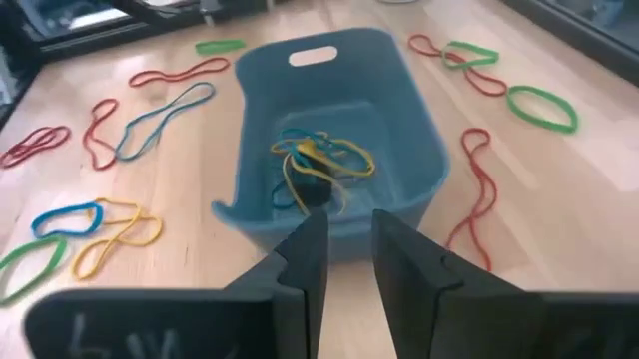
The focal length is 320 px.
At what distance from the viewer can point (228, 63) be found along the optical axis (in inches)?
17.91

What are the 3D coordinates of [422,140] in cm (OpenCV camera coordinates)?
(7.0, -2.7, 21.8)

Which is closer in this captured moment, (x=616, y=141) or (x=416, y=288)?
(x=416, y=288)

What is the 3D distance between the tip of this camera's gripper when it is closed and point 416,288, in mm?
39

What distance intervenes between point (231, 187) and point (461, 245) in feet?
0.666

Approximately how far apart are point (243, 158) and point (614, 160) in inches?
11.80

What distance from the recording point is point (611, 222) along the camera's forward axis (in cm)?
22.8

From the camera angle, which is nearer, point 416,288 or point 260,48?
point 416,288

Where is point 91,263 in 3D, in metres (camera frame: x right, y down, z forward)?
(-0.193, 0.071, 0.272)

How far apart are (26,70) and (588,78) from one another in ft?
2.579

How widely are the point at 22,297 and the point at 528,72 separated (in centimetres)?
52.0

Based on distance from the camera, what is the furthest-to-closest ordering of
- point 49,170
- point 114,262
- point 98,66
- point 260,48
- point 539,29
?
point 98,66 > point 539,29 > point 49,170 > point 260,48 > point 114,262

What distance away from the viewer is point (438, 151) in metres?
0.191

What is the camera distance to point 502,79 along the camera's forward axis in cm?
34.6

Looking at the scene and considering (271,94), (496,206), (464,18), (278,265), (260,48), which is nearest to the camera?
(278,265)

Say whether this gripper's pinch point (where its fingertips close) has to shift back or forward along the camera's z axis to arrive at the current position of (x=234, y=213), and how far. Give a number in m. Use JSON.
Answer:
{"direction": "forward", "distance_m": 0.099}

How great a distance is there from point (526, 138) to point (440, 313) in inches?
11.28

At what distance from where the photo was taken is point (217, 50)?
1.593 ft

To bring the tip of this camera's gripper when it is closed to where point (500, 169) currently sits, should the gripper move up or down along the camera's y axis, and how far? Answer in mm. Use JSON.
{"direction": "up", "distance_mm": 28}

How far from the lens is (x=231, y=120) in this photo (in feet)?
1.222

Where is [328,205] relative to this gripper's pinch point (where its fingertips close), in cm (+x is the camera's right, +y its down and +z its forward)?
(-0.2, 0.3, 15.8)

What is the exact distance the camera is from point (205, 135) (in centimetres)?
36.2

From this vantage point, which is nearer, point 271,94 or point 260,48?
point 260,48

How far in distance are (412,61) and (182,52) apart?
0.349 m

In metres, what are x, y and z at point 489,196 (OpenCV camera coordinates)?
(0.136, 0.013, 0.256)

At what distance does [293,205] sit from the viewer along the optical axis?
0.899ft

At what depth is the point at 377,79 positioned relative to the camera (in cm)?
31.2
